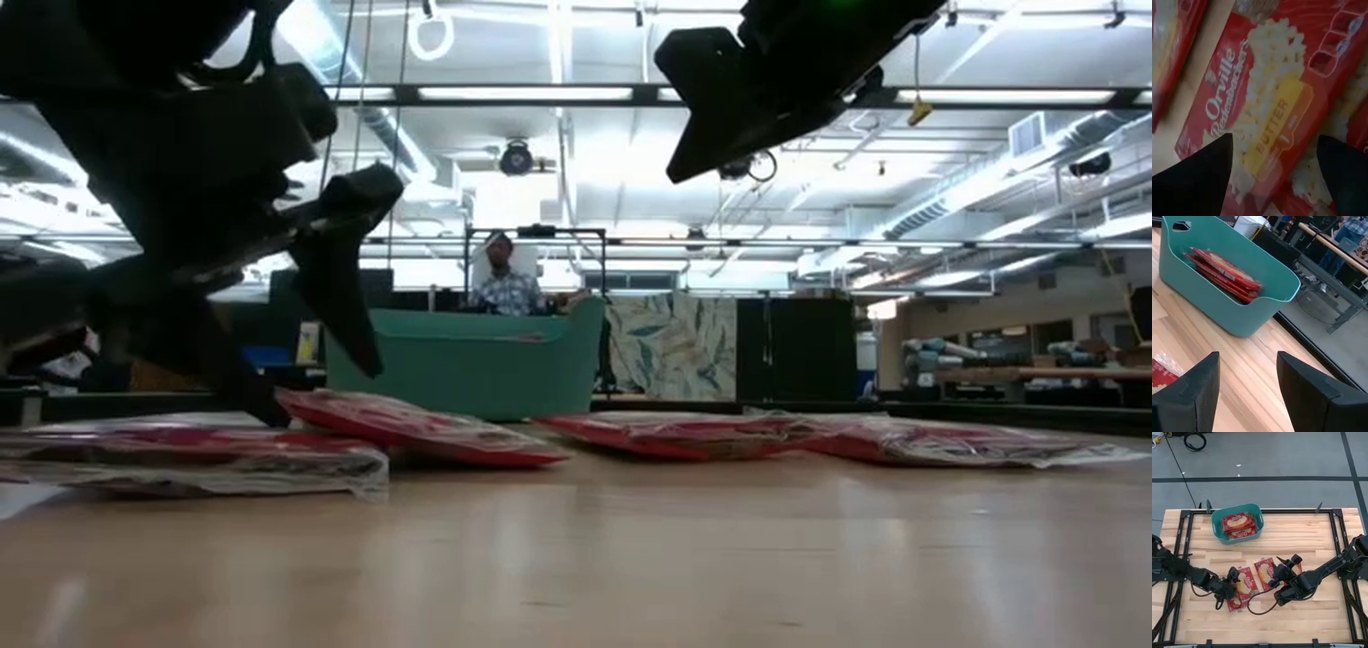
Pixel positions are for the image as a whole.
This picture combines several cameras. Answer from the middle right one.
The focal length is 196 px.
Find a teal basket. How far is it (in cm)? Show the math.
Pixel: (1221, 297)
Edges: (1161, 226), (1275, 313)
Span in the image = √((1275 - 1161)² + (313 - 226)²) = 143 px
Real span ≈ 24.7 cm
Depth = focal length × real span / span in the image = 196 × 24.7 / 143 = 33.9 cm
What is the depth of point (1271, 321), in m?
0.485
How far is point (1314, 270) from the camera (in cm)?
250.4
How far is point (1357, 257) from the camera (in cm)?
245.6
